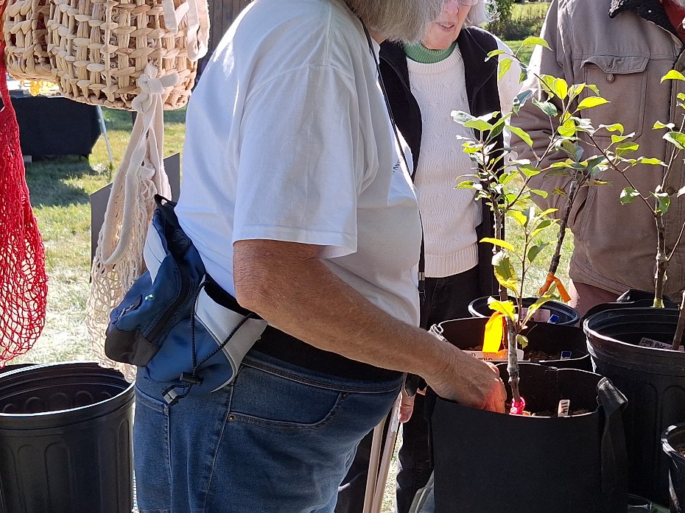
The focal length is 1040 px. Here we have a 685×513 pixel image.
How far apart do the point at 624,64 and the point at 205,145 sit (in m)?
1.20

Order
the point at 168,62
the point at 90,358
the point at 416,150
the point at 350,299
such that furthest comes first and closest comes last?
the point at 90,358, the point at 416,150, the point at 168,62, the point at 350,299

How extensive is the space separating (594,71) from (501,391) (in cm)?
118

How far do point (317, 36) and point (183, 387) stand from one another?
52 cm

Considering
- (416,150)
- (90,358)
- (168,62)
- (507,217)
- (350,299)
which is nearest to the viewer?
(350,299)

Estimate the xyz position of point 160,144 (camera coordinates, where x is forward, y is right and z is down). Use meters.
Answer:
(2.12, -0.36, -0.22)

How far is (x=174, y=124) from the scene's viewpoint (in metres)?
13.1

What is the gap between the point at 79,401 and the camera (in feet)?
7.12

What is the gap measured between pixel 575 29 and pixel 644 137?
12.5 inches

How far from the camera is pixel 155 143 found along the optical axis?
206cm

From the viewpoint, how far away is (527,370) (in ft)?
4.93

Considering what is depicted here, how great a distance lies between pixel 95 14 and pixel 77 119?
848 centimetres

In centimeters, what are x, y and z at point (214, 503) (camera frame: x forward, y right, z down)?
(147, -17, 34)

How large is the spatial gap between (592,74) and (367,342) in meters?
1.25

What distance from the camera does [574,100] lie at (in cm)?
189

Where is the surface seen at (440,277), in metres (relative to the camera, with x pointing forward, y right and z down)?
(2.61, 0.25, 0.05)

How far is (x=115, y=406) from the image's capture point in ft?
6.68

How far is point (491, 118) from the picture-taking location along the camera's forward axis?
1.55 metres

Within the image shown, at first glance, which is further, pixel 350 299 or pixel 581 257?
pixel 581 257

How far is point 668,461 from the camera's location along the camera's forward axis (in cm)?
132

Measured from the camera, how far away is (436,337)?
4.45 feet

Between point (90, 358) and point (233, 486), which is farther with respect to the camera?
point (90, 358)

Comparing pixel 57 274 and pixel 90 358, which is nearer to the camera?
pixel 90 358
